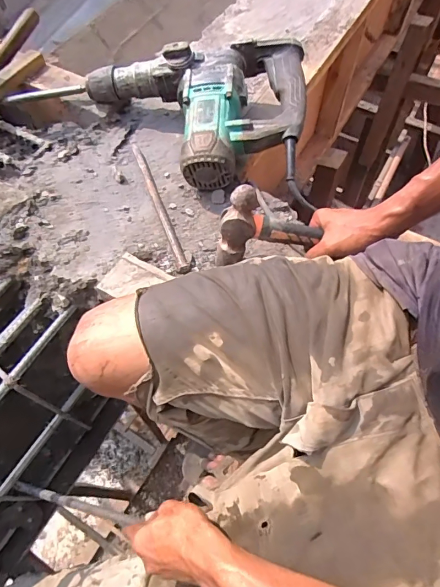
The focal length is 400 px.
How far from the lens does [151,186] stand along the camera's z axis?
0.643 m

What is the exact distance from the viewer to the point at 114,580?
559 mm

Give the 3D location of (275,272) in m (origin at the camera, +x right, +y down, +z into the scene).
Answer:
(0.059, -0.022, 0.433)

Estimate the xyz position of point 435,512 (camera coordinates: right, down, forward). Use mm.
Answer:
(169, 173, 318)

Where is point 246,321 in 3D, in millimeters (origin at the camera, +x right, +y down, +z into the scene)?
(27, 28, 406)

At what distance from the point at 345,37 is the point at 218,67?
356mm

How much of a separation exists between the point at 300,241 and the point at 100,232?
293 millimetres

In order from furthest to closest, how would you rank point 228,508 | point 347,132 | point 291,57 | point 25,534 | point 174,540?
point 347,132 → point 25,534 → point 291,57 → point 228,508 → point 174,540

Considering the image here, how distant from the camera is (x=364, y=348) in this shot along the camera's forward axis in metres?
0.367

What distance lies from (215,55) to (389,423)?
58.6cm

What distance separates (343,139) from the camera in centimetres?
147.8

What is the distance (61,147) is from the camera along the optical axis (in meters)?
0.707

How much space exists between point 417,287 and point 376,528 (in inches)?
8.39

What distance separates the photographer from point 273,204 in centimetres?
63.2

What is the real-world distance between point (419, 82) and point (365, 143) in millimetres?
238

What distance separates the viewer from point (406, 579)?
331 millimetres

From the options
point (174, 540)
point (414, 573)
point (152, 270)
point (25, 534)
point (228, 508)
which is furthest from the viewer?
point (25, 534)

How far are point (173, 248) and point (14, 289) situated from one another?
10.16 inches

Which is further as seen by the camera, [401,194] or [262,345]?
[401,194]

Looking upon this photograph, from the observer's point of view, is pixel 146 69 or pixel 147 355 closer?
pixel 147 355

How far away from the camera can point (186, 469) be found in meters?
0.772

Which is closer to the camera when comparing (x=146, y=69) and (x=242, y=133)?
(x=242, y=133)

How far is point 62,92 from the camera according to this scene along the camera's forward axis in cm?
72.2
